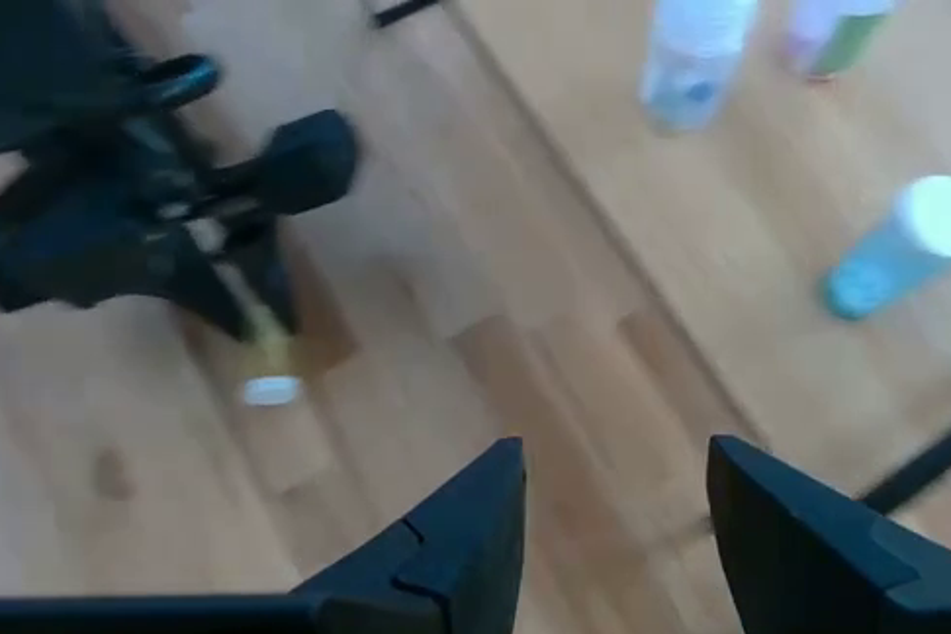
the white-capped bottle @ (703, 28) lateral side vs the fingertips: right
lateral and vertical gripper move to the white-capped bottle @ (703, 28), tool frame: right 3.4 centimeters; up 8.3 centimeters
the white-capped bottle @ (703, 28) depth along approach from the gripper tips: 13.7 centimeters
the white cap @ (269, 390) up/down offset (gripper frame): down 9.2 centimeters
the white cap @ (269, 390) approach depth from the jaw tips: 23.7 centimeters
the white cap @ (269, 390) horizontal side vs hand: left
